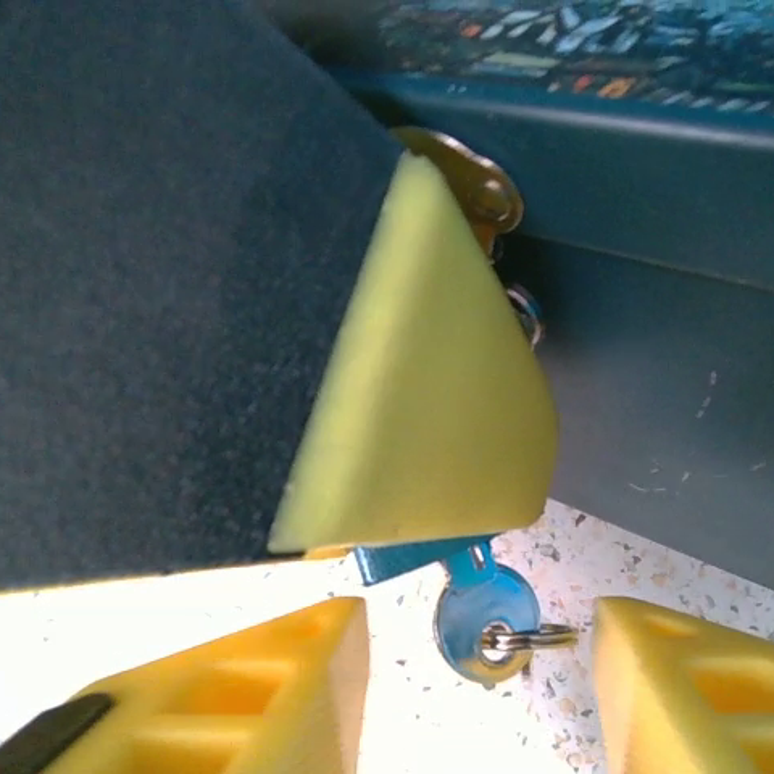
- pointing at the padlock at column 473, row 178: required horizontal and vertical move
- Left 0.001 m / up 0.062 m.
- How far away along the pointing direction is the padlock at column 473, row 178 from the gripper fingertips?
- Around 0.007 m.
